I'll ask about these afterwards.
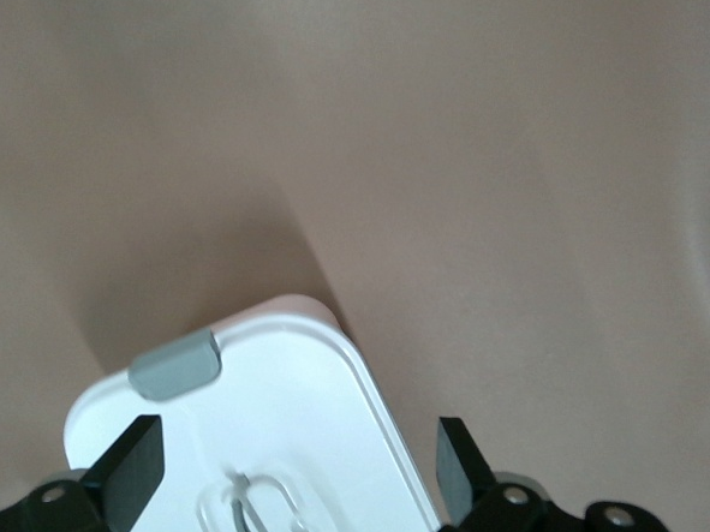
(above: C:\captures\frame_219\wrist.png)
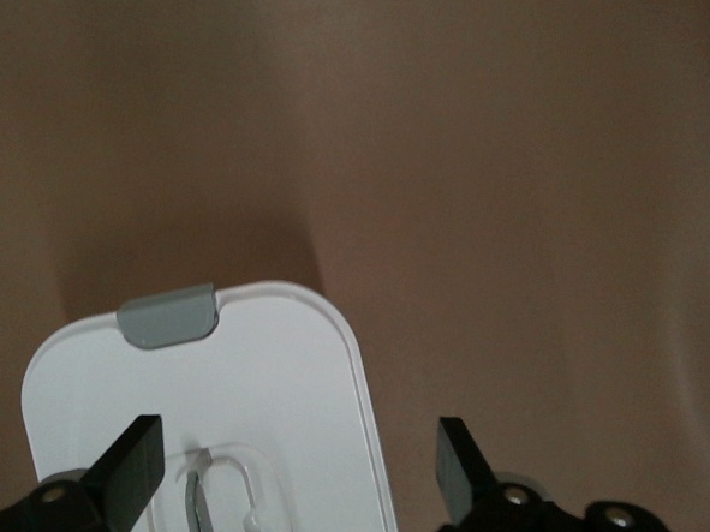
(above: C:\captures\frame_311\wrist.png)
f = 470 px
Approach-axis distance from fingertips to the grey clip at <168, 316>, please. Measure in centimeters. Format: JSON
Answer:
{"answer_cm": 13.9}
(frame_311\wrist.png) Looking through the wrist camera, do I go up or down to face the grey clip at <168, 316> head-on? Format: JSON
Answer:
{"answer": "up"}
